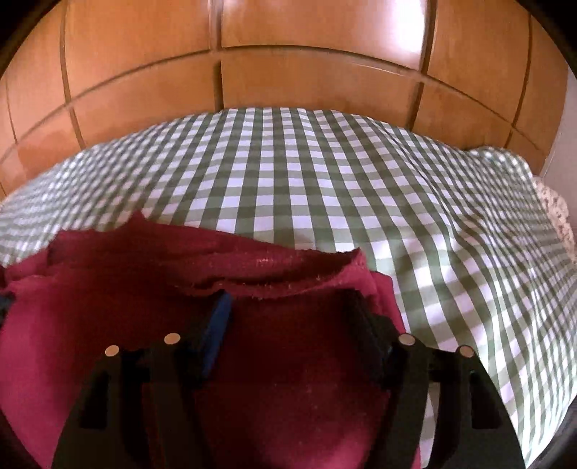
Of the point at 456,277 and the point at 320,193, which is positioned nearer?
the point at 456,277

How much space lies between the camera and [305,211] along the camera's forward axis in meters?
0.176

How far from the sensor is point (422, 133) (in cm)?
38.3

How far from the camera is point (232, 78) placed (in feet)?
0.987

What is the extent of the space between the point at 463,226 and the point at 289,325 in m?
0.214

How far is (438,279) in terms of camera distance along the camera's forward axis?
130 millimetres

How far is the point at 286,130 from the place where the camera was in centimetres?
27.0

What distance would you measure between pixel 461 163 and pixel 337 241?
1.071 ft

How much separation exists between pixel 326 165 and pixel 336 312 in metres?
0.165

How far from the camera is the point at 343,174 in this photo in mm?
215

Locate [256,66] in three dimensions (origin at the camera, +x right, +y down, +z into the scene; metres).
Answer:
(-0.052, -0.300, 0.289)

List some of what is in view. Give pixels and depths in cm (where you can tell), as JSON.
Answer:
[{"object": "bedding", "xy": [555, 209]}, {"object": "garment", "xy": [108, 310], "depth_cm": 10.3}]

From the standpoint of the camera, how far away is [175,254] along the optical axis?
0.417ft

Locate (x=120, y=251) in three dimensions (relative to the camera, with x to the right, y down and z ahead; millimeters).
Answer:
(-120, 6, 127)

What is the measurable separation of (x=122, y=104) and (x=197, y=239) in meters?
0.425

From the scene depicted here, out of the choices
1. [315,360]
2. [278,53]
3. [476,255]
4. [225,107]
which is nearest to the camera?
[315,360]

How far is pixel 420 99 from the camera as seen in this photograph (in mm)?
323

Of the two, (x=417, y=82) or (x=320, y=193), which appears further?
(x=417, y=82)
